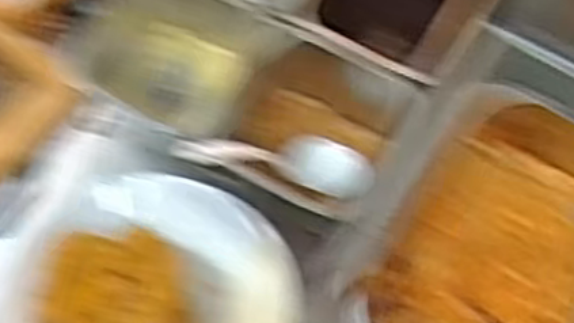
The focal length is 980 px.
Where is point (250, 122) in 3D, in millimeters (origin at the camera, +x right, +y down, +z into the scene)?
(-33, -35, 882)

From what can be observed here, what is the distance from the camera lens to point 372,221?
0.760 m

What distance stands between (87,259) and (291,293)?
0.165 m

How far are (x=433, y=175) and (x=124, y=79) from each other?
1.016ft

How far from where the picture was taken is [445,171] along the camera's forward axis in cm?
78.9

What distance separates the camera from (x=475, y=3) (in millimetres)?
821

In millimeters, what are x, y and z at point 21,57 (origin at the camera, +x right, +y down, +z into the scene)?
(-262, -102, 963)

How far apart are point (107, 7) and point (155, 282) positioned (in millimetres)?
260

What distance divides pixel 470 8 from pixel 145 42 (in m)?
0.288

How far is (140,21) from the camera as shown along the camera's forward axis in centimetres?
88.0

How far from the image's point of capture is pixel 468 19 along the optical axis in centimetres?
81.8

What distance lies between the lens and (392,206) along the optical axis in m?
0.771

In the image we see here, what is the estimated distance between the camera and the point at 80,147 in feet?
2.993

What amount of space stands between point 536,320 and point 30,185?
0.463m

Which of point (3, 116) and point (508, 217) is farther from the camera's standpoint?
point (3, 116)

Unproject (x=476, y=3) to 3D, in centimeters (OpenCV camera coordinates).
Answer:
(15.7, -13.0, 82.1)

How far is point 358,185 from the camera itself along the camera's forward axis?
0.832 m

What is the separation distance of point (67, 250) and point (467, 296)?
316mm

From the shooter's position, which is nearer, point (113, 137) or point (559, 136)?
point (559, 136)

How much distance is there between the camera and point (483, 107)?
0.794 m

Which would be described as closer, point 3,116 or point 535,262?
point 535,262
